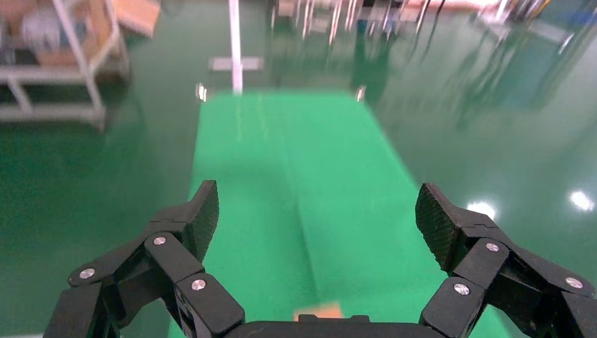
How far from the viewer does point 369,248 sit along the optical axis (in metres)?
0.67

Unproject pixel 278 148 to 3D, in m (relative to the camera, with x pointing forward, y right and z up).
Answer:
(0.947, -0.060, 0.061)

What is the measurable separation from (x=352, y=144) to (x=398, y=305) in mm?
515

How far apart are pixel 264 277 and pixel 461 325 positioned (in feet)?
1.92

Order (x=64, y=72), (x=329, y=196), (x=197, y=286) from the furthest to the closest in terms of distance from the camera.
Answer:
(x=64, y=72)
(x=329, y=196)
(x=197, y=286)

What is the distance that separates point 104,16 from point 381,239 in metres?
2.19

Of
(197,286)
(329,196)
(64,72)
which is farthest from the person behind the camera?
(64,72)

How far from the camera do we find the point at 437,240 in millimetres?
127

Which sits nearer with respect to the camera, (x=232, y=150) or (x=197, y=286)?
(x=197, y=286)

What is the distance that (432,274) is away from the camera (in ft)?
2.03

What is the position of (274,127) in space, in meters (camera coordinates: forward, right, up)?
(1.032, -0.079, 0.135)

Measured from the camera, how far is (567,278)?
0.09m

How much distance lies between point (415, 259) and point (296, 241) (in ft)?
0.83

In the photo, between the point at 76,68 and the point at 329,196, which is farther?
the point at 76,68

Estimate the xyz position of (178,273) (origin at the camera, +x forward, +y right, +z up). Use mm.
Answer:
(86, -33, -29)

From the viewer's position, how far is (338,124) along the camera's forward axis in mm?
1057

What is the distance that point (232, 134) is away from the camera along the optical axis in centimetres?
99.5

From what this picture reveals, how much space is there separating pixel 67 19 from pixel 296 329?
6.390ft

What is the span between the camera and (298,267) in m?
0.64

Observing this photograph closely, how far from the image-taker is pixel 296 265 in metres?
0.64

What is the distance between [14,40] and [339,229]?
2.12 m

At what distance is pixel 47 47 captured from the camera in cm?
156.1

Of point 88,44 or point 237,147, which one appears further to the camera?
point 88,44
